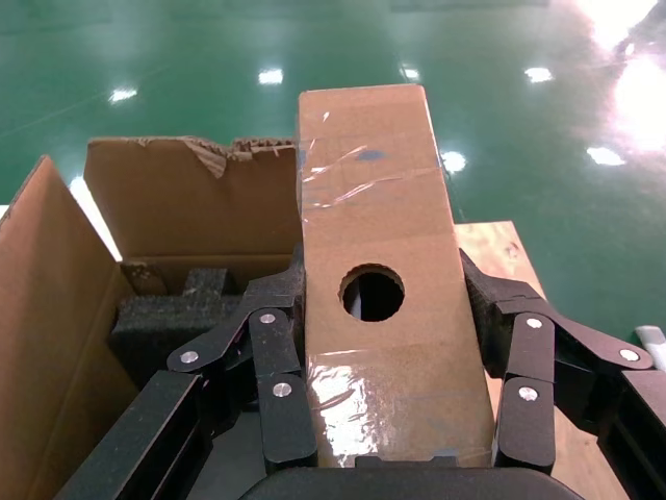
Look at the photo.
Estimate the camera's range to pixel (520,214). 136.0 centimeters
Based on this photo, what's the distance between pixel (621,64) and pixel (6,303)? 223.3 centimeters
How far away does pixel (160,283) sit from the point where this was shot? 50.4 centimeters
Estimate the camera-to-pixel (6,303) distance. 31.8 centimeters
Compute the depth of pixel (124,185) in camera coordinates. 40.8 centimeters
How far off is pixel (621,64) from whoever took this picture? 183.1 centimeters
